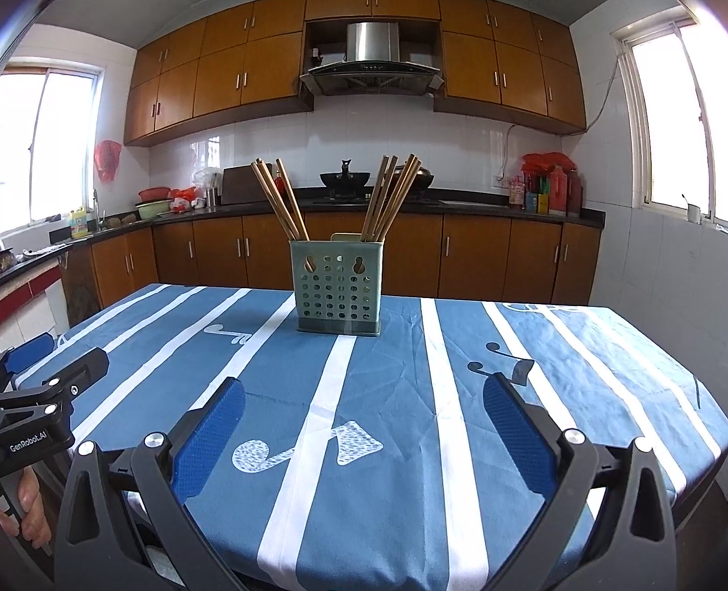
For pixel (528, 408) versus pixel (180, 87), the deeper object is pixel (180, 87).
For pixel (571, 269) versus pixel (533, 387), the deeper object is pixel (571, 269).
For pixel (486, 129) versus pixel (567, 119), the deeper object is pixel (486, 129).
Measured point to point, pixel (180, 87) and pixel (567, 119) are 2.8 meters apart.
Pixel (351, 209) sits 1.5 meters from the camera.
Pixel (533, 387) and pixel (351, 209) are 1.4 meters apart.
